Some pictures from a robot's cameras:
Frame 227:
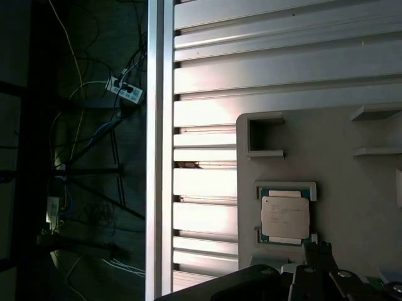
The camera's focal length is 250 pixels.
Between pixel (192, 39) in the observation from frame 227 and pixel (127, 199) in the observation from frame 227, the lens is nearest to pixel (192, 39) in the observation from frame 227.
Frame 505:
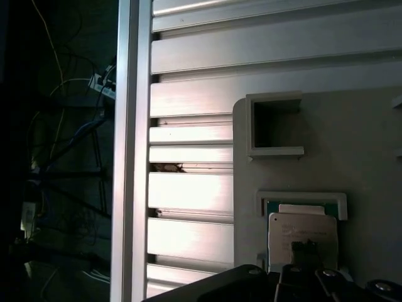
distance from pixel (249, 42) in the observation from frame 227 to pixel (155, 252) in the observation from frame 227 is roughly 26.2 centimetres
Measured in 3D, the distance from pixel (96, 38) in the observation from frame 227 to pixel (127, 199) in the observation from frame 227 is 88.0 centimetres.
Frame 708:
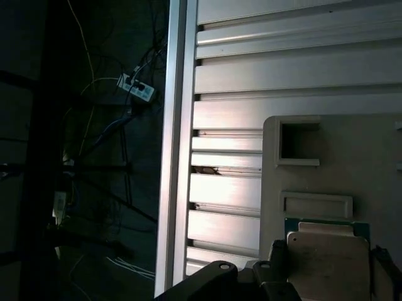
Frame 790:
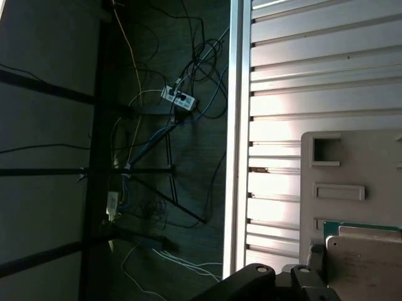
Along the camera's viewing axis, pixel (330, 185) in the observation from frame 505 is 18.2 centimetres out.
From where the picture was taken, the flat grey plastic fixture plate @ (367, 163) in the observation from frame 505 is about 18.1 centimetres away.
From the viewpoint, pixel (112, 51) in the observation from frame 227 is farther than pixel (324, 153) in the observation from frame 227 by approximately 105.9 centimetres.
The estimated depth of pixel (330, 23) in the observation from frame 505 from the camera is 19.0 centimetres.
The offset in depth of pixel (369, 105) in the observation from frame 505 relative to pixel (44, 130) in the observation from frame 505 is -115.7 centimetres.
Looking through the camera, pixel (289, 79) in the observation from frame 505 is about 19.5 centimetres away.
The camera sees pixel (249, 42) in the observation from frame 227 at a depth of 26.1 centimetres.
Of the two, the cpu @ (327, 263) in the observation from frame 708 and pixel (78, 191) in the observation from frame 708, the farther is pixel (78, 191) in the observation from frame 708.
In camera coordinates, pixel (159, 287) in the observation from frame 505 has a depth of 23.4 centimetres.
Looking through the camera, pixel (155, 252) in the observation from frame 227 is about 29.9 centimetres away.
